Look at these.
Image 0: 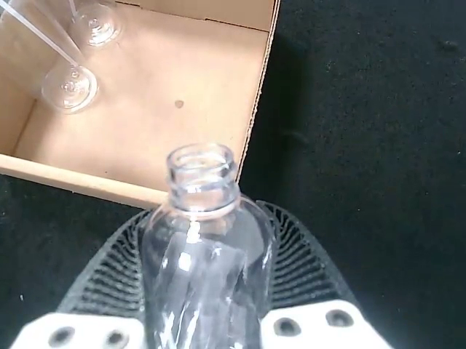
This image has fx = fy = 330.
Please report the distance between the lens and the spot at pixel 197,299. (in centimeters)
9.6

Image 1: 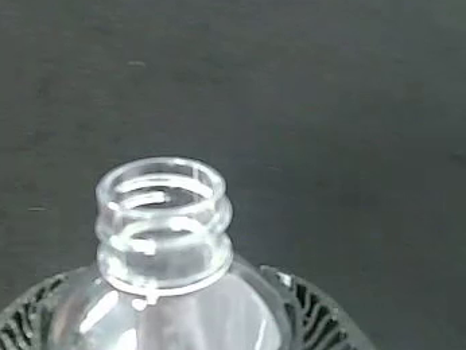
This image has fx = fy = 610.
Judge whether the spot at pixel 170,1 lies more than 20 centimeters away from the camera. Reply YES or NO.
YES.

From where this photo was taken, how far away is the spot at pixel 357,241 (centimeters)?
25.5

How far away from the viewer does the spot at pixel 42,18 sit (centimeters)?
26.8

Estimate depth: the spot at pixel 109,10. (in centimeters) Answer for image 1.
27.2

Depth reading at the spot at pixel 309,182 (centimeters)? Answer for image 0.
21.1

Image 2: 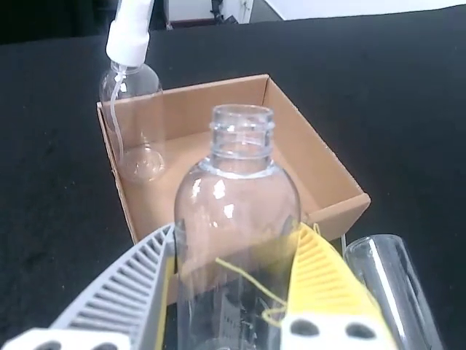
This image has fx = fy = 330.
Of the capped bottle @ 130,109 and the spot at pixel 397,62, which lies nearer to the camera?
capped bottle @ 130,109

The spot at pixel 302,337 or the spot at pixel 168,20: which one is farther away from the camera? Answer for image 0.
spot at pixel 168,20

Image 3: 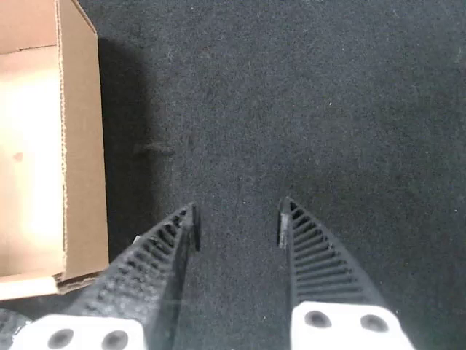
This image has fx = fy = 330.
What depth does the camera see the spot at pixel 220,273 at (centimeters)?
17.9

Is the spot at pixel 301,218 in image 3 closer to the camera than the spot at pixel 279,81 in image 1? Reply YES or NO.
YES.

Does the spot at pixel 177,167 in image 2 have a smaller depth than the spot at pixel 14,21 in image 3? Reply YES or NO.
NO.

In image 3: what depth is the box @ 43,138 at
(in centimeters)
19.6

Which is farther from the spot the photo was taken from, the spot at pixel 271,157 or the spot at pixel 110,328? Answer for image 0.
spot at pixel 271,157

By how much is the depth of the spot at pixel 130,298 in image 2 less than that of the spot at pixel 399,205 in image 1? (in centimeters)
17.3

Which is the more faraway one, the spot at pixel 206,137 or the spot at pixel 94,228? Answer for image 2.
spot at pixel 206,137

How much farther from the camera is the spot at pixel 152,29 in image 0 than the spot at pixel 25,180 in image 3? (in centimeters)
5.2

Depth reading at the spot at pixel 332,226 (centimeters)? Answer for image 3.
18.1

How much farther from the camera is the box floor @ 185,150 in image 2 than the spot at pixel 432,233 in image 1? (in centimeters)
5.3

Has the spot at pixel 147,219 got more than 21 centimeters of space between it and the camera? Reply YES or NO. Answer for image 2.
YES.

